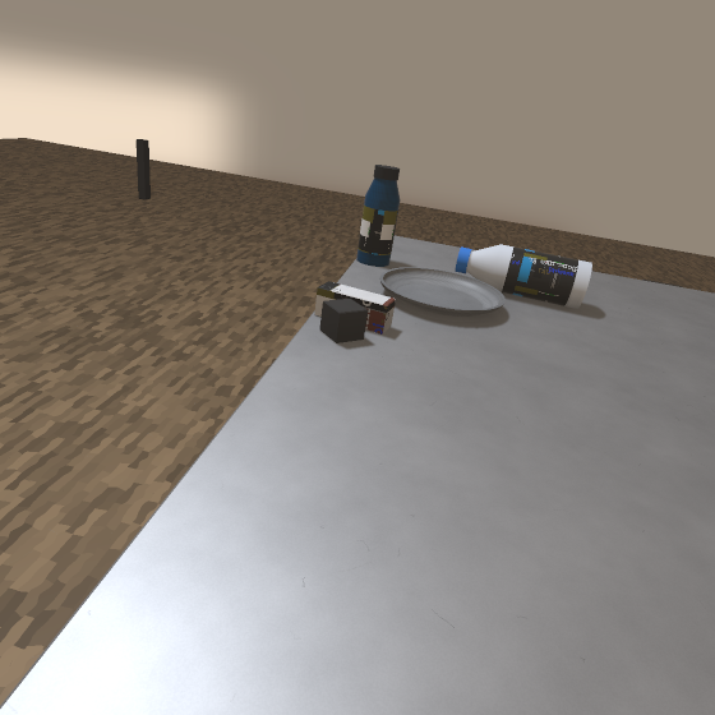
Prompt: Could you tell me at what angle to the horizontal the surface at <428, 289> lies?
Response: 1 degree.

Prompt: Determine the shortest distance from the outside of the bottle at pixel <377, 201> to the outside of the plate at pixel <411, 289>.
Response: 2.1 in.

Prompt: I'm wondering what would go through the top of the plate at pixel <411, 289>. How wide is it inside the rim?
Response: 5.0 in.

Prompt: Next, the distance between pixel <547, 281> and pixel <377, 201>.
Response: 8.5 in.

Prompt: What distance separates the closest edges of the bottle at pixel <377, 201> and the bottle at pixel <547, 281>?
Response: 3.3 in.

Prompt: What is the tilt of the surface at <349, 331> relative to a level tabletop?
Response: 90 degrees.

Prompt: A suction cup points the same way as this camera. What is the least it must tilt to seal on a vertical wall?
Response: 26 degrees.

